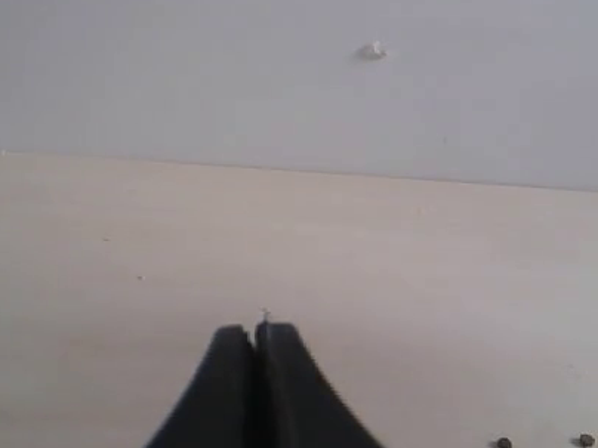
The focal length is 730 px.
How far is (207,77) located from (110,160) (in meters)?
0.127

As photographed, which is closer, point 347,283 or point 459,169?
point 347,283

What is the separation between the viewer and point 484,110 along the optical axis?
684 millimetres

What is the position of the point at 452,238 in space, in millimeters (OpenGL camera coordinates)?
(127, -12, -622)

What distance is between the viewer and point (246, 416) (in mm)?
91

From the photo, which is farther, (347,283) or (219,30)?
(219,30)

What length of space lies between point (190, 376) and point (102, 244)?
162mm

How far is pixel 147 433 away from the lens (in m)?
0.397

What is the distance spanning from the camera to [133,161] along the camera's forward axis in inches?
27.04

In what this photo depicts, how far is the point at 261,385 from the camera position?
0.319 ft

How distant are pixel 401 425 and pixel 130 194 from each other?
321mm

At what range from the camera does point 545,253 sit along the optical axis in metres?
0.620

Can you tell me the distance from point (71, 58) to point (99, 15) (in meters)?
0.049

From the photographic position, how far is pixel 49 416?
398 millimetres

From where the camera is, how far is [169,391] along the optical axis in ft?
1.398

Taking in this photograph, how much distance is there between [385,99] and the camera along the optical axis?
0.672 metres

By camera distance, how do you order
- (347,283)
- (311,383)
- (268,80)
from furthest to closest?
(268,80), (347,283), (311,383)

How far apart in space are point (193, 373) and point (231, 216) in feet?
0.647

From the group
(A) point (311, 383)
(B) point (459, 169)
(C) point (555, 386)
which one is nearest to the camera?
(A) point (311, 383)

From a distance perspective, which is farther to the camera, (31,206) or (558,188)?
(558,188)

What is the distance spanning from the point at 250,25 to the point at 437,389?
1.127 ft

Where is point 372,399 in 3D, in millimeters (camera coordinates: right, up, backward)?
(42, -103, -441)

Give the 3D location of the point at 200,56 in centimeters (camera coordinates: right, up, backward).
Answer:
(-8.7, 14.9, -63.6)
